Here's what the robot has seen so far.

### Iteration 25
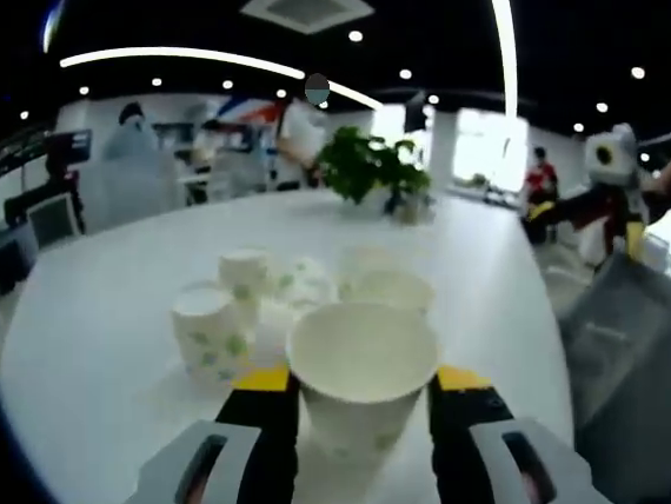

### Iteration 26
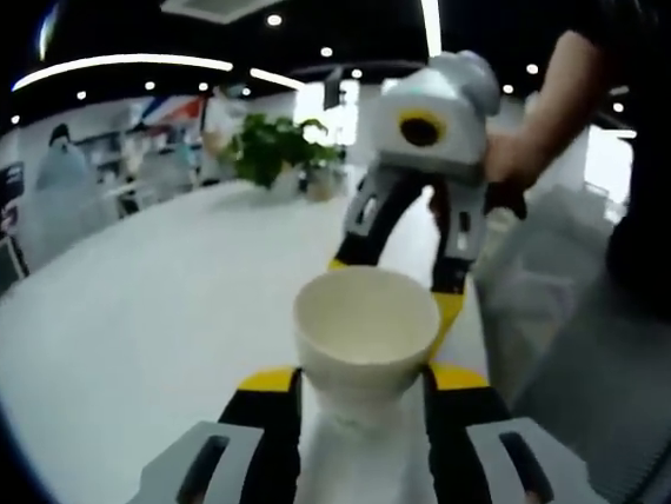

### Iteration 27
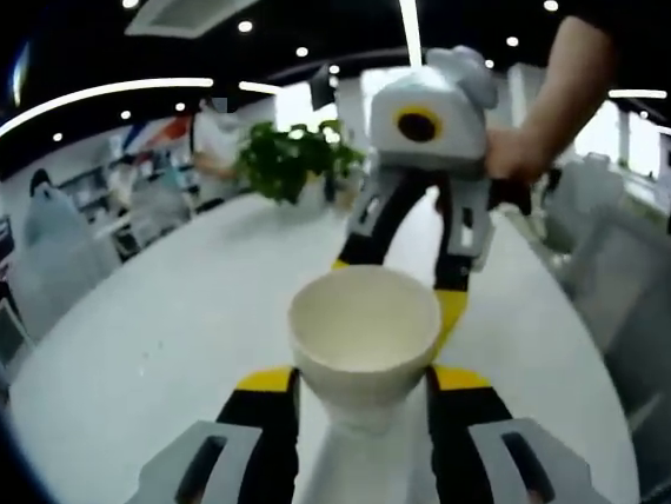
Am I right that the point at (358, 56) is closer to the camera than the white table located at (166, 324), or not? no
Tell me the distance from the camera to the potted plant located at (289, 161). approximately 23.9 inches
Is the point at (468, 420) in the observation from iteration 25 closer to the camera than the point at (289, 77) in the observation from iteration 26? yes
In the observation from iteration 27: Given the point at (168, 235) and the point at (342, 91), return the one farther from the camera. the point at (342, 91)
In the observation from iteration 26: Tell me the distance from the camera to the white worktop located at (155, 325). approximately 10.0 inches
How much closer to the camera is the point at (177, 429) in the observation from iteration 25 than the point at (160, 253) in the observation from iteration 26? 12.5 inches
